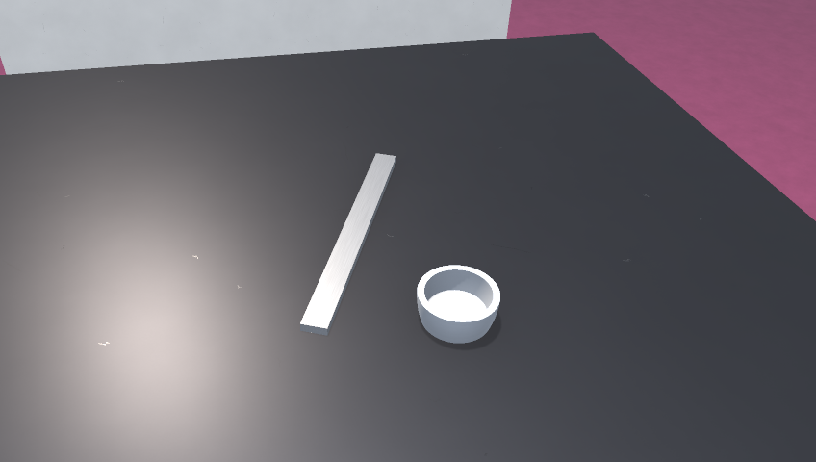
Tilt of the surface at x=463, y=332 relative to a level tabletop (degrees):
82
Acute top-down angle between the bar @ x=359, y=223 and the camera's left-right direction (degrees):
79
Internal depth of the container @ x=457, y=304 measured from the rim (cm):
1.4
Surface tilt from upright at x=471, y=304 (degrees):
90
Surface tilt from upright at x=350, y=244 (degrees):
90
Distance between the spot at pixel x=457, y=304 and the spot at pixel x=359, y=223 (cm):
9.3
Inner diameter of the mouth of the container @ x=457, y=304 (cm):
3.8
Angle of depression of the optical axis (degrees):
38
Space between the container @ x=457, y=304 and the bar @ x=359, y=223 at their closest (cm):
4.4
